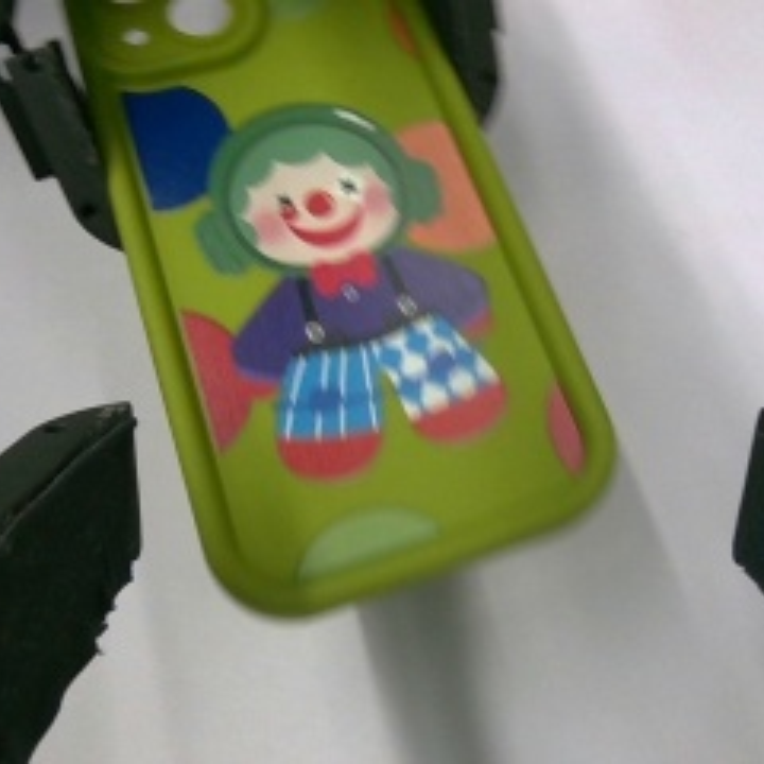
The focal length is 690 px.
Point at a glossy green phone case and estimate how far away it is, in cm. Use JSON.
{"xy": [396, 431], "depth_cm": 12.3}
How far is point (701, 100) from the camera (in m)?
0.240
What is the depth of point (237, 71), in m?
0.147
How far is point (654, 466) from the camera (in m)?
0.185
